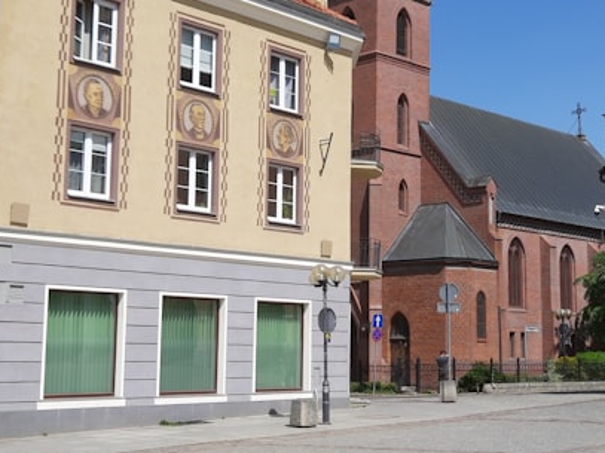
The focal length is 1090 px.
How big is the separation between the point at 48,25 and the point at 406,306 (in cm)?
3231

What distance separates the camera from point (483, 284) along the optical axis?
53.0 m

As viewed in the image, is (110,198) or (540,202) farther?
(540,202)

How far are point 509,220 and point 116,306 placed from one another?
3627 cm

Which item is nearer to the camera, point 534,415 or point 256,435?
point 256,435

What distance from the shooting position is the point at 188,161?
25.3 meters

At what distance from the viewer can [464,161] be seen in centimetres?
5722

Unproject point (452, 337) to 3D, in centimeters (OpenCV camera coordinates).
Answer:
(704, 520, 5084)

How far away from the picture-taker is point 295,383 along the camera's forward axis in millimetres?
27547

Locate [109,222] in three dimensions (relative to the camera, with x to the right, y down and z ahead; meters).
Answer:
(-4.10, -0.10, 23.44)

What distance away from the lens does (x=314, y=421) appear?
23401mm

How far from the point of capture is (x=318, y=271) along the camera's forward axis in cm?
2601

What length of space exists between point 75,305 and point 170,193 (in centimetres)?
343

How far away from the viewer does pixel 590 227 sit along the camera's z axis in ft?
206

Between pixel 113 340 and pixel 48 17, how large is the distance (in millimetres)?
6935

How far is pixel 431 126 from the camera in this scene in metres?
57.7

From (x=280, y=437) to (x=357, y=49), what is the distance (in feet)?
40.6

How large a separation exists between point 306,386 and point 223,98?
7.68 metres

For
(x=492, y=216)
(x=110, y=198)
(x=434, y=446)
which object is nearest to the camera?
(x=434, y=446)

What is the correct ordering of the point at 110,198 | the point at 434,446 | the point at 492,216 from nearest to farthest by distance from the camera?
the point at 434,446, the point at 110,198, the point at 492,216

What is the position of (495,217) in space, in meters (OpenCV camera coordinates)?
(9.81, -0.46, 54.83)

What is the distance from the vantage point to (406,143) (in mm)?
56098
